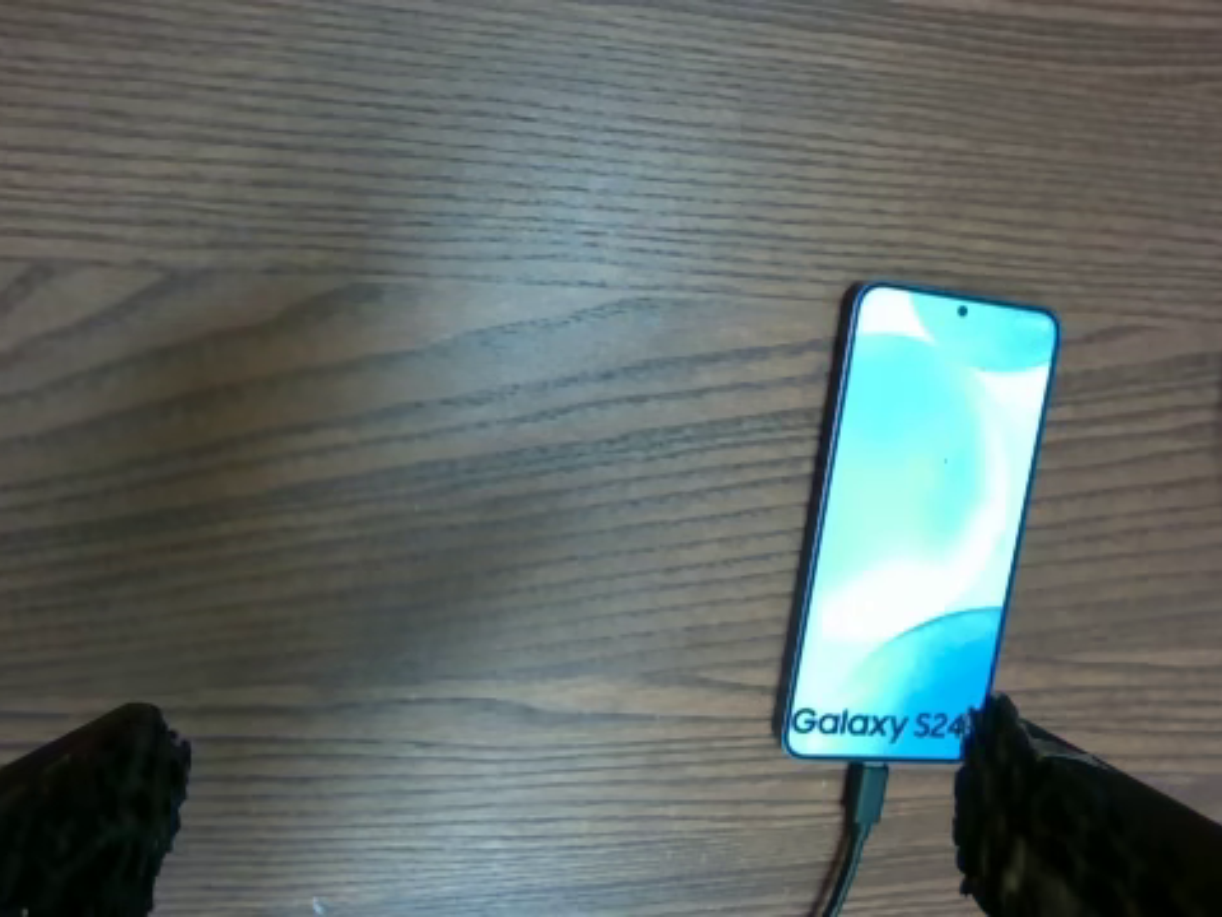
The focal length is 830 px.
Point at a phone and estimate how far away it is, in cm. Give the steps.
Position in the image: (943, 373)
Opposite edges: (877, 757), (956, 297)
Size in pixels = sqrt((956 - 877)**2 + (757 - 297)**2) = 467 px
Actual size ~ 15.5 cm
Depth = focal length * actual size / size in pixels = 830 * 15.5 / 467 = 27.5 cm
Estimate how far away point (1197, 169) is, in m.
0.283
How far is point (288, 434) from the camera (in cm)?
23.6
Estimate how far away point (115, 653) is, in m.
0.235
